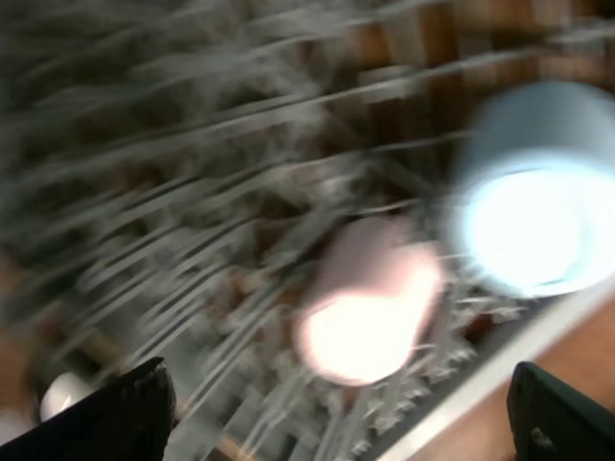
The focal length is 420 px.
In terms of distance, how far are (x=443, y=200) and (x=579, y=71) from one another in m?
0.098

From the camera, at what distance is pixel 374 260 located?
0.719 feet

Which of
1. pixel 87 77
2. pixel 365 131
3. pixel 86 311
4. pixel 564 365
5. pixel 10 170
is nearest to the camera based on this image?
pixel 365 131

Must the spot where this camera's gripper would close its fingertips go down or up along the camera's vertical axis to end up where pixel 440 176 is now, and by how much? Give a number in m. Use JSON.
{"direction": "up", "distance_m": 0.068}

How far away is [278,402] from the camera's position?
1.269ft

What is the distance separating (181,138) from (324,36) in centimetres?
13.5

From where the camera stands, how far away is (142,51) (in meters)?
0.286

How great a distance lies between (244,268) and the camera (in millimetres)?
339

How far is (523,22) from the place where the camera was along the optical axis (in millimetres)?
205

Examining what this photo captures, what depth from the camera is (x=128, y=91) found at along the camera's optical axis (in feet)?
1.009

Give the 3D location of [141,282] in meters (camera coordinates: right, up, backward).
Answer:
(-0.151, -0.047, -0.390)

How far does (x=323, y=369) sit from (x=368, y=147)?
0.135 m

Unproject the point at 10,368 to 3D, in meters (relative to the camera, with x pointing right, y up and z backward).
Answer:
(-0.394, -0.184, -0.578)

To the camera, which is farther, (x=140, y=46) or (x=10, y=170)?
(x=10, y=170)

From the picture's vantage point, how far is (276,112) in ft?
0.884

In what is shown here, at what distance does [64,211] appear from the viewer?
1.279 ft

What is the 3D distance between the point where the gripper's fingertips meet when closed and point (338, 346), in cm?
12.2

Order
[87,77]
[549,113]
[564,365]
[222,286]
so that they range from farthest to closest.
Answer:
[222,286], [87,77], [564,365], [549,113]

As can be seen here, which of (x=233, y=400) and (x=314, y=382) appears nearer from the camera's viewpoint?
(x=314, y=382)

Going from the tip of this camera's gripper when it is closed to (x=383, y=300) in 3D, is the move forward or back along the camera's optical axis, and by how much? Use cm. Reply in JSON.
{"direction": "forward", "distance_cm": 10.1}

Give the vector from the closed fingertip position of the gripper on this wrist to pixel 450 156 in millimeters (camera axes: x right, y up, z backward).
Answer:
(80, 79, -149)

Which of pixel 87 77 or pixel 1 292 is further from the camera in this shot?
pixel 1 292

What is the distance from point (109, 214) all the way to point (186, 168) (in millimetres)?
99

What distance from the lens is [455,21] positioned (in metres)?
0.216

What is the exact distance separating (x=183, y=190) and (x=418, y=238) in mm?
185

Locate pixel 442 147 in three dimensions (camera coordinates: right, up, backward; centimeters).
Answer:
(8.1, 4.9, -24.2)
